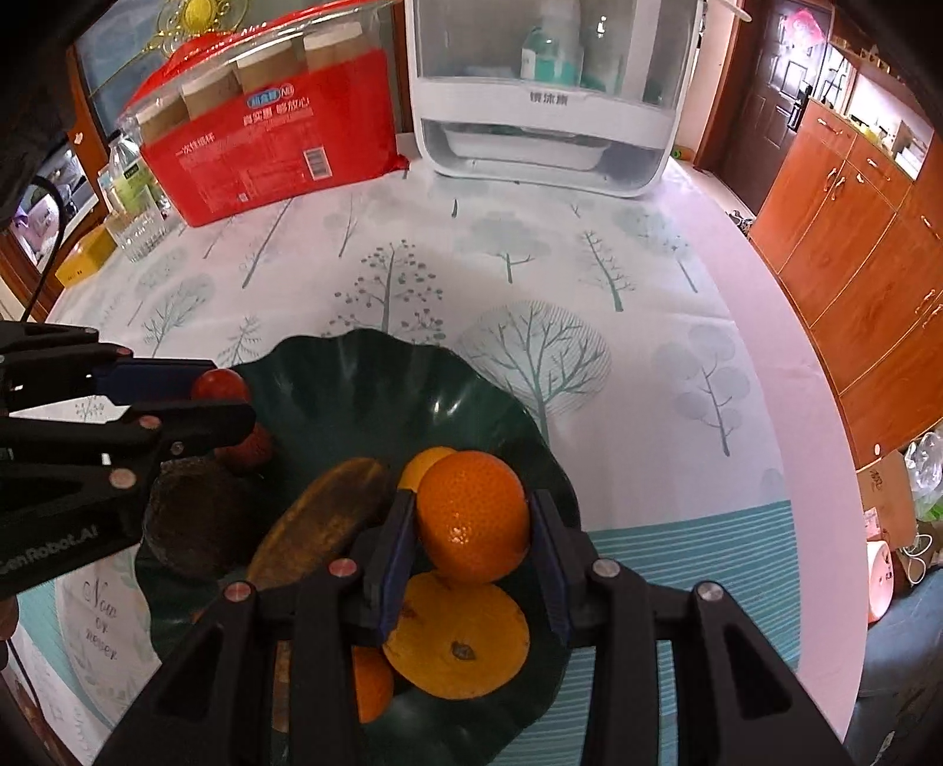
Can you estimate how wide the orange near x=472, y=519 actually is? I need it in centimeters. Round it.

3 centimeters

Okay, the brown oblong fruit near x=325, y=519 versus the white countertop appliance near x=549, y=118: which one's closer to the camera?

the brown oblong fruit

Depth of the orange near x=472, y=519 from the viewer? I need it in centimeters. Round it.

10 centimeters

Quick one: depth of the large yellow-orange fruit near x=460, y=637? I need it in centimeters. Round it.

10 centimeters

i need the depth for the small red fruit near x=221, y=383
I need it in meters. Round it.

0.12 meters

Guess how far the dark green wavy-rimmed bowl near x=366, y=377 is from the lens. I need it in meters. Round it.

0.19 meters

